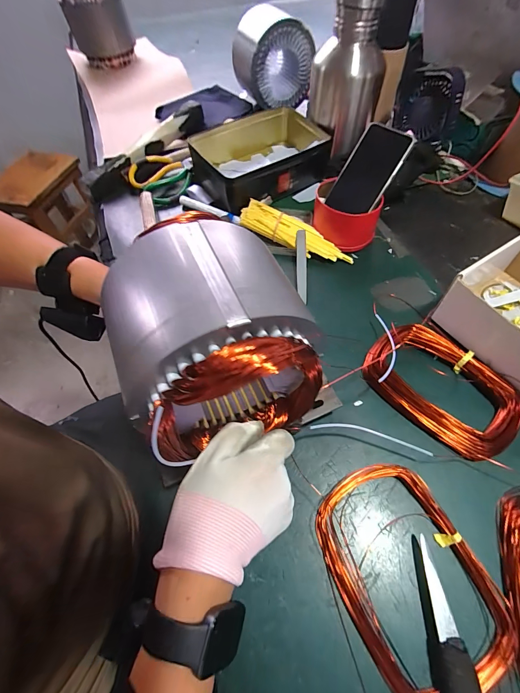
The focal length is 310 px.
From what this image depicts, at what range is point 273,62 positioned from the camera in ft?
2.218

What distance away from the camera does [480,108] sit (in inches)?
23.33

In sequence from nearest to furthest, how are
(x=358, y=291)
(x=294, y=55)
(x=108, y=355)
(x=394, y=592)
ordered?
1. (x=394, y=592)
2. (x=358, y=291)
3. (x=294, y=55)
4. (x=108, y=355)

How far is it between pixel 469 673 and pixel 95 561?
335 millimetres

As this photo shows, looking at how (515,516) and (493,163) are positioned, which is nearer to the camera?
(515,516)

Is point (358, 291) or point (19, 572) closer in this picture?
point (19, 572)

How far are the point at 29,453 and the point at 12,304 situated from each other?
1672mm

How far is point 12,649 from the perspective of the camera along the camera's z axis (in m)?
0.226

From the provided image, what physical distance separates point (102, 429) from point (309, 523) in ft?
1.188

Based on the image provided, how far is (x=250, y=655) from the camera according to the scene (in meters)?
0.248

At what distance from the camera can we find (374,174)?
468 millimetres

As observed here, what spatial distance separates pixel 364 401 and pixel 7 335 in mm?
1704

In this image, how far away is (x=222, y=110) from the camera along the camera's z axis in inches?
30.00

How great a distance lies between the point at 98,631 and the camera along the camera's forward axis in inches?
12.66

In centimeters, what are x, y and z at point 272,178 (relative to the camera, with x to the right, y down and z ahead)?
(2.4, -27.0, 51.8)

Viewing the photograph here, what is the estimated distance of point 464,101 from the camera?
60.0 centimetres

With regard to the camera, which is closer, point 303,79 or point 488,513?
point 488,513

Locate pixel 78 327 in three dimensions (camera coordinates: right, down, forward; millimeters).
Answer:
(-211, -20, 387)

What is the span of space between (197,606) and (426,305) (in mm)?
431

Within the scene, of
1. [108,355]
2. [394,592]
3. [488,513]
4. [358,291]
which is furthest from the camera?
[108,355]

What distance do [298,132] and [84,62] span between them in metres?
0.777

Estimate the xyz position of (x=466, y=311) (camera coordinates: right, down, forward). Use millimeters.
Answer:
(257, -41, 366)

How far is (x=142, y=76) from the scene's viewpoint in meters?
0.935
